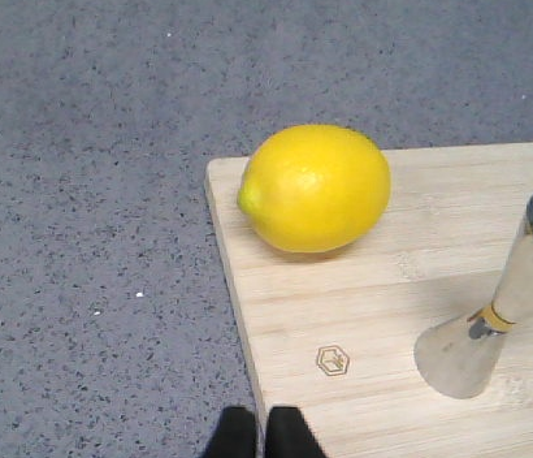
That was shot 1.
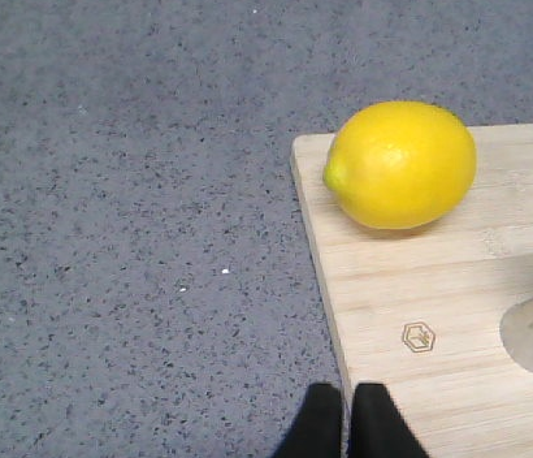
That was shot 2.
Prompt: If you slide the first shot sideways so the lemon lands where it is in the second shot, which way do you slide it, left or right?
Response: Right

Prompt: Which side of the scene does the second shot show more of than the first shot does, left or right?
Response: Left

